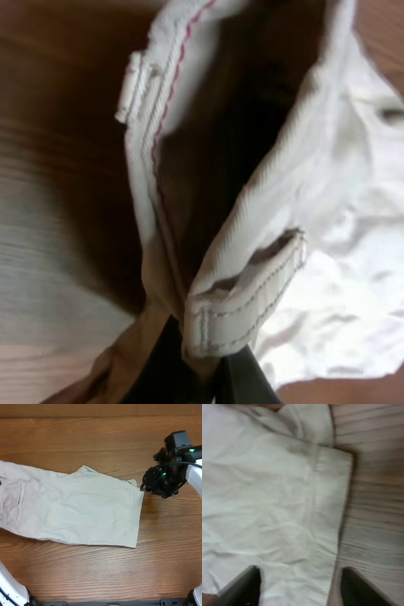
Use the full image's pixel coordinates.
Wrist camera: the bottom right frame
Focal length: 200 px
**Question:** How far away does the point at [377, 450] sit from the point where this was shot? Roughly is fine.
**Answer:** 168mm

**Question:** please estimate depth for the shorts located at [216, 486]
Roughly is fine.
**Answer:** 217mm

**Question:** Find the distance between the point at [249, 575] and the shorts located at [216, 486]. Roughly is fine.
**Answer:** 163mm

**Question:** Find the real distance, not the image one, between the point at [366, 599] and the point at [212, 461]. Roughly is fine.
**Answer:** 205mm

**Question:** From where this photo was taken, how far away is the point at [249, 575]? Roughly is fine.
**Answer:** 80mm

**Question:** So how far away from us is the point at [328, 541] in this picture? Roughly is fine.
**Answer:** 209mm

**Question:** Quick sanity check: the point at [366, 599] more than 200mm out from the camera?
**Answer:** no

